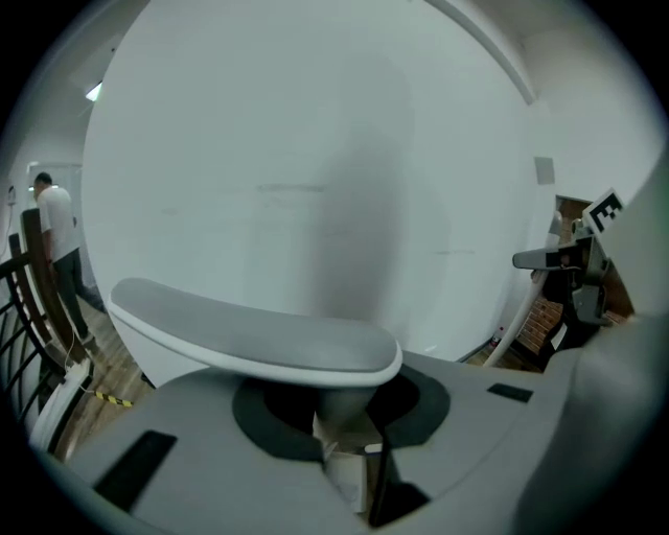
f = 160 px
Check which of the surface at column 422, row 322 and the surface at column 256, row 148 is farther from the camera. Reply in plain English.

The surface at column 422, row 322 sits farther back.

Check whether the surface at column 473, row 243 lies at a greater depth than the surface at column 301, row 295. (Y/N)

Y

I'd like to know the distance between the surface at column 448, row 168 and the surface at column 473, row 243. Reply in plain English.

Close to 31.9 cm.

the depth at the surface at column 285, row 214? Reply in plain English.

31.4 cm or so.

